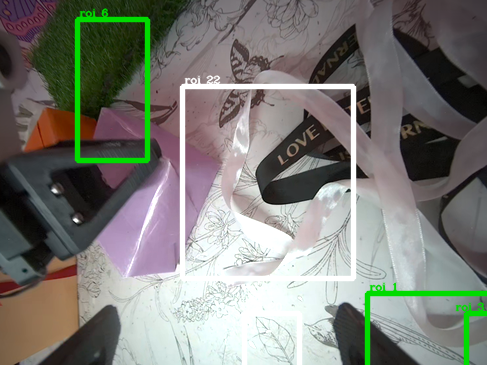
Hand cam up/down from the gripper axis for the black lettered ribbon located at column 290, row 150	up
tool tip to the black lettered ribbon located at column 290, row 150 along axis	123 mm
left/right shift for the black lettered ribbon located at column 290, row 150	55 mm to the right
